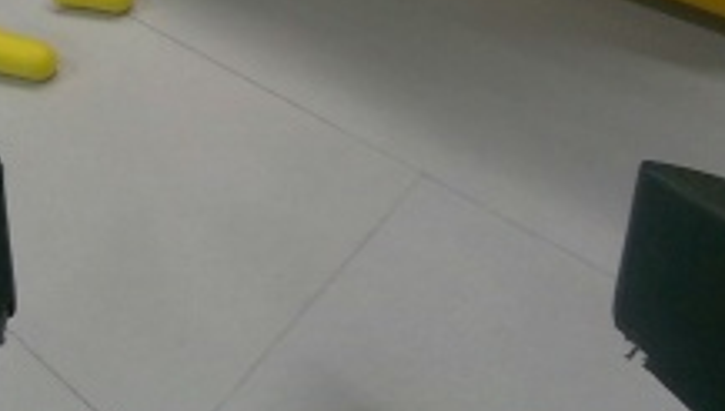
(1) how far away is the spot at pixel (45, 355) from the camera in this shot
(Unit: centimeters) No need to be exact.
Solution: 15 centimeters.
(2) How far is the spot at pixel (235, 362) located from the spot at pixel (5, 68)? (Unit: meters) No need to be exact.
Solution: 0.11 meters.
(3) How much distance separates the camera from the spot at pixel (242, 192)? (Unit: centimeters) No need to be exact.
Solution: 18 centimeters.
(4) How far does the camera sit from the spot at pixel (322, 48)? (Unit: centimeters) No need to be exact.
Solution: 21 centimeters.
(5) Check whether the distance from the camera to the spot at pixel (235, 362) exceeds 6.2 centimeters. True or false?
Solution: True.
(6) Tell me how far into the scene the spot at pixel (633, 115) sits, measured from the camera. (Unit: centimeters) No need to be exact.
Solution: 20 centimeters.
